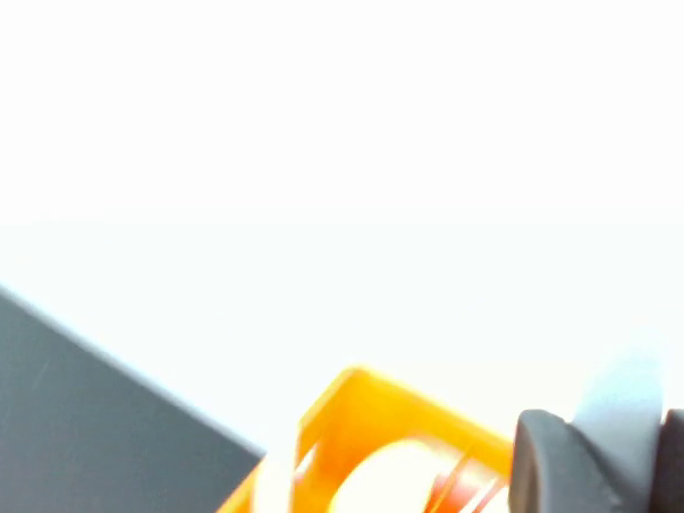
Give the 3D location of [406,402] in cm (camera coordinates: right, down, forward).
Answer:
(3.6, 8.2, 38.6)

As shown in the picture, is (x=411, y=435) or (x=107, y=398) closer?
(x=411, y=435)

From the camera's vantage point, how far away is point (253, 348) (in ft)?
1.56

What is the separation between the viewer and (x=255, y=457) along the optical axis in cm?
44.5

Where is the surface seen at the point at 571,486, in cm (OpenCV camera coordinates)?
(2.9, 3.0, 8.9)

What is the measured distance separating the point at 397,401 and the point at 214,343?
0.16 m

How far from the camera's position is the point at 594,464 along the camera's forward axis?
0.10m

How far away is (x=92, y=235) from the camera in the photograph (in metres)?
0.50

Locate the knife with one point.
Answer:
(617, 409)

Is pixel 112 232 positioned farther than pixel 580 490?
Yes

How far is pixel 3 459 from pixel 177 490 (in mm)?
107

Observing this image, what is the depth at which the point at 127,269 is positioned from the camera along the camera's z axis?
49.8 centimetres

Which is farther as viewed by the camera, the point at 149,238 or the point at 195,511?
the point at 149,238

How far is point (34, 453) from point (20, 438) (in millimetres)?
15

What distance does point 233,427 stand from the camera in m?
0.46

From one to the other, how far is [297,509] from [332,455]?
3.6cm

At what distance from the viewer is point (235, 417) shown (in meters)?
0.47

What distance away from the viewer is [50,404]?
0.45m
